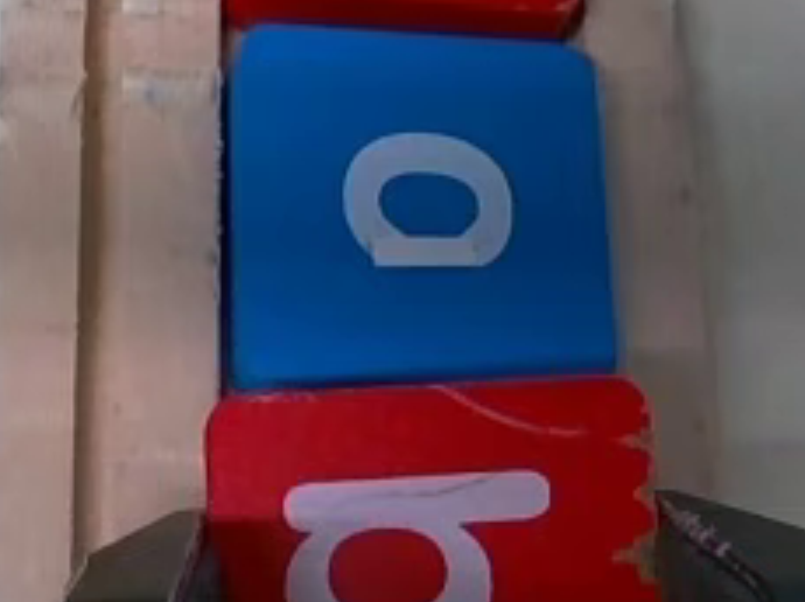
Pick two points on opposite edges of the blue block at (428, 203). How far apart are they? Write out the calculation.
Physical size: about 3.4 cm
Edges: (225, 208), (603, 200)
Size in the image = sqrt((603 - 225)^2 + (208 - 200)^2) = 378 px
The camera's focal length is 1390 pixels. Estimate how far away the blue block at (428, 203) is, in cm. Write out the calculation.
Distance = focal length * physical size / size in the image = 1390 * 3.4 / 378 = 12.5 cm
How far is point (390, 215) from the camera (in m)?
0.120
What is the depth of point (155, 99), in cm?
13.0
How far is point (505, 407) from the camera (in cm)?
10.1
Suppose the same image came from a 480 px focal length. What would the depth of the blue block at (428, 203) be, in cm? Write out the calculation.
Distance = focal length * physical size / size in the image = 480 * 3.4 / 378 = 4.3 cm
